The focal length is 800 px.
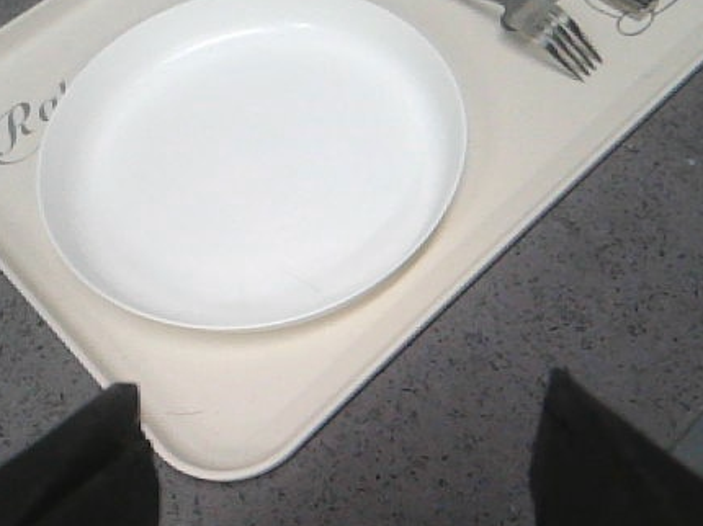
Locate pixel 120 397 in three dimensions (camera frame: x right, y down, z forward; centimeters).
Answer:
(-2.9, 1.7, 10.0)

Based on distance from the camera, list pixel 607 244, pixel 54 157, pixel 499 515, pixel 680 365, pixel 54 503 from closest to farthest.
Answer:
pixel 54 503 → pixel 499 515 → pixel 680 365 → pixel 607 244 → pixel 54 157

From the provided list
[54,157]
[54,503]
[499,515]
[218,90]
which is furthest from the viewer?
[218,90]

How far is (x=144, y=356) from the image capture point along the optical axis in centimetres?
31.8

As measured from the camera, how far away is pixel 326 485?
0.936 ft

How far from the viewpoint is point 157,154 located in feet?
1.213

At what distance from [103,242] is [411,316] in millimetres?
136

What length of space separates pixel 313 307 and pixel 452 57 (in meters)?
0.148

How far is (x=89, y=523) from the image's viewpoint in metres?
0.087

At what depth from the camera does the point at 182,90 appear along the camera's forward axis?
38.8 cm

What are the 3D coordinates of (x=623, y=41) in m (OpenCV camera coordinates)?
(0.128, -0.104, 0.379)

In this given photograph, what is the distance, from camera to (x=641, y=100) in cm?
36.1

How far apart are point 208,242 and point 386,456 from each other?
120 millimetres

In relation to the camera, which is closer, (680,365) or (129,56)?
(680,365)

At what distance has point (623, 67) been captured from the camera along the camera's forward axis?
371 millimetres

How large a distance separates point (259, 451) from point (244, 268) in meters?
0.078

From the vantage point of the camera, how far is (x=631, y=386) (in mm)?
294

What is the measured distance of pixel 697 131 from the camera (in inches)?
13.73

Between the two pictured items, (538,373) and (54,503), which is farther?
(538,373)

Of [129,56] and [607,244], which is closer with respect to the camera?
[607,244]

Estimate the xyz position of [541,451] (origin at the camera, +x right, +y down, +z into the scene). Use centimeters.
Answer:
(2.7, 2.6, 11.3)

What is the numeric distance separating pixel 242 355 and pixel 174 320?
3.0 cm

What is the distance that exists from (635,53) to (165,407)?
26.3 centimetres
